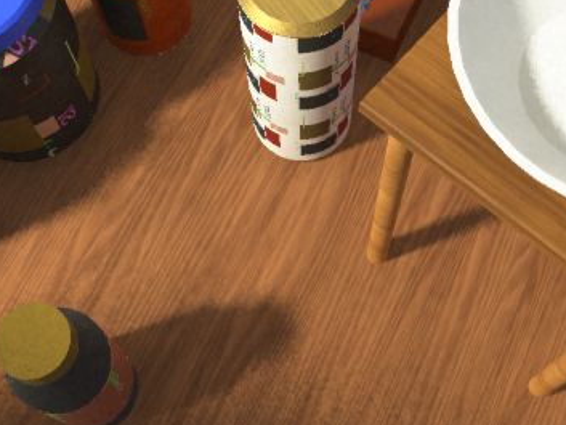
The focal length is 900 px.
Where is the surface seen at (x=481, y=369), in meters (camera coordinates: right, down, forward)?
(0.098, 0.077, 0.445)

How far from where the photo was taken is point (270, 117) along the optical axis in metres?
0.444

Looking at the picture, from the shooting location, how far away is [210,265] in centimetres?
46.8

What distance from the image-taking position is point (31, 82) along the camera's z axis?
1.378ft

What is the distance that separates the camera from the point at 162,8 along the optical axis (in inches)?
18.57

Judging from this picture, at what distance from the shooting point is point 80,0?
1.729 feet

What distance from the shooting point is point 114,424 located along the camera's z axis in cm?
43.7

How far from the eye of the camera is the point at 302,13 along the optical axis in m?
0.364

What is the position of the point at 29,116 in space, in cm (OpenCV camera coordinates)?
(-12.5, -4.8, 44.2)

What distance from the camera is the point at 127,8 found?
0.461 m
